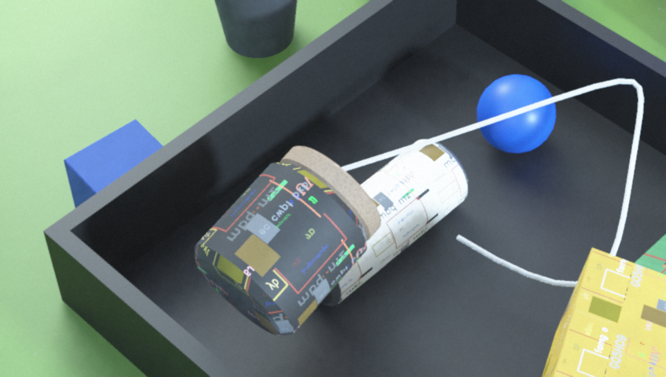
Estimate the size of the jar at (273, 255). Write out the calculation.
Actual size ≈ 11.4 cm
Endpoints: (231, 304), (347, 173)
Size in the image = √((347 - 231)² + (304 - 173)²) = 175 px
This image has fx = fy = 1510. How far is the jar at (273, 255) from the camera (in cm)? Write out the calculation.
Depth = focal length · actual size / size in the image = 1510 · 11.4 / 175 = 98.4 cm
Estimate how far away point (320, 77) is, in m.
1.098
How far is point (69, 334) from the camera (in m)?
1.015
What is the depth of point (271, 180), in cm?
92.6
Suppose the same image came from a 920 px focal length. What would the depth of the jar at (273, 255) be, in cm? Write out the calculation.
Depth = focal length · actual size / size in the image = 920 · 11.4 / 175 = 59.9 cm
